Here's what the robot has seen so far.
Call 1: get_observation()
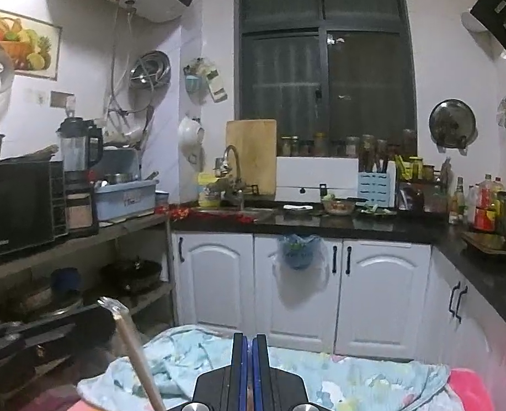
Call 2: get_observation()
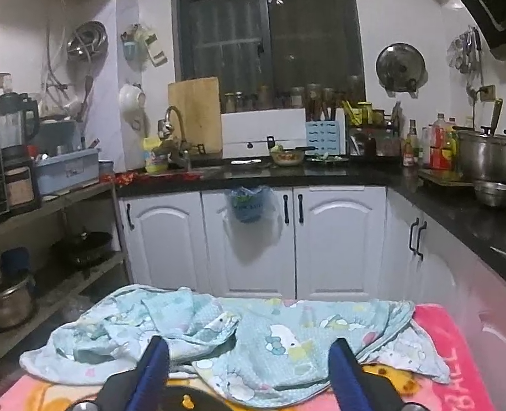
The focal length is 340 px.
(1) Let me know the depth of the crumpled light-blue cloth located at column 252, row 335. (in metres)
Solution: 0.53
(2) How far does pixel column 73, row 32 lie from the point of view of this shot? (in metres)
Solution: 1.60
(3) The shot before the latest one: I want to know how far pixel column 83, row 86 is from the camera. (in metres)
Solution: 1.49
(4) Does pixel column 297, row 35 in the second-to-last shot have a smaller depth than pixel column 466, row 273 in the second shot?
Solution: No.
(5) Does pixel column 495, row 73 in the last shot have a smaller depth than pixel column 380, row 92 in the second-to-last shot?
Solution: Yes.
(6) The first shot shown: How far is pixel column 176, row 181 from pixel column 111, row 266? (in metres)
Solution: 0.62
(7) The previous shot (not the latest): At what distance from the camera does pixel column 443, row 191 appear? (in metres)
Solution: 1.68
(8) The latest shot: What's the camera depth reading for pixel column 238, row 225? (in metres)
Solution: 1.51
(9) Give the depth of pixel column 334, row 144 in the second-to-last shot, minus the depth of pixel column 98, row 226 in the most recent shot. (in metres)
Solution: 0.41
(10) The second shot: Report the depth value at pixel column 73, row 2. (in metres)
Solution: 1.55
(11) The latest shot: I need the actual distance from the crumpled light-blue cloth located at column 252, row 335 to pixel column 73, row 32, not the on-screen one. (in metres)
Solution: 1.96
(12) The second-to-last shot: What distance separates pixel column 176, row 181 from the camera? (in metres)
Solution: 1.93
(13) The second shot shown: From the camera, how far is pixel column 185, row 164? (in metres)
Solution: 1.89
